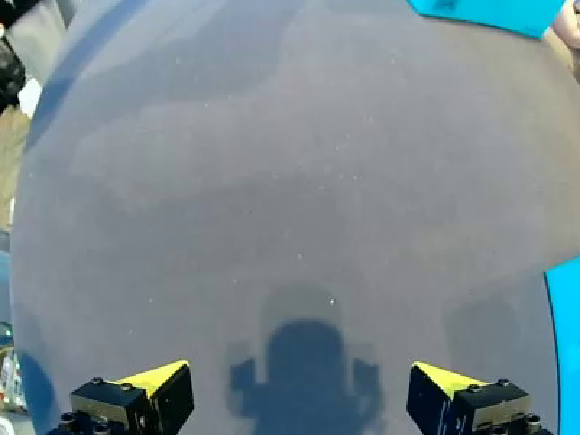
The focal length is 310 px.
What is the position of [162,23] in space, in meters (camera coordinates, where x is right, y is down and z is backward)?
(-0.204, -0.320, -0.390)

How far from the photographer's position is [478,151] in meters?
0.294

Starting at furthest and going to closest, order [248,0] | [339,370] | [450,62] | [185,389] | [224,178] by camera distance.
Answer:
[248,0], [450,62], [224,178], [339,370], [185,389]

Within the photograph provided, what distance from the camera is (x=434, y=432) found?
0.241ft

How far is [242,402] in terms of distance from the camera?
22.6 cm

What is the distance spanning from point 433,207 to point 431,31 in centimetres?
29.8

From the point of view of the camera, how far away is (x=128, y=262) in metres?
0.270

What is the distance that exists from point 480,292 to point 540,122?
0.924 feet

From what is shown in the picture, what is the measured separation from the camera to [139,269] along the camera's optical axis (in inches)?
10.53

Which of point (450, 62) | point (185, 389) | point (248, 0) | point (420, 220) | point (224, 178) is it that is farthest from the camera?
point (248, 0)

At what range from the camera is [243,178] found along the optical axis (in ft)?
0.954

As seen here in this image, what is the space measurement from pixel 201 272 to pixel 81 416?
20.7 centimetres

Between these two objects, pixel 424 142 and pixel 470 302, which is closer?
pixel 470 302

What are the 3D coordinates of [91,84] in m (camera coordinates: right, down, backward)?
(-0.297, -0.211, -0.358)

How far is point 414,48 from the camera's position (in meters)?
0.346

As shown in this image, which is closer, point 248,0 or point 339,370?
point 339,370

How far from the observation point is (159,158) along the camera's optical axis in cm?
30.5

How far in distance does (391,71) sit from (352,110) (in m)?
0.088

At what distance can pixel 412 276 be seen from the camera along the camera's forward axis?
255mm

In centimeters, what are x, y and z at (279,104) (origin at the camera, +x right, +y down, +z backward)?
(-1.2, -12.4, -31.7)

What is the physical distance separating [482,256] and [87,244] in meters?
0.412
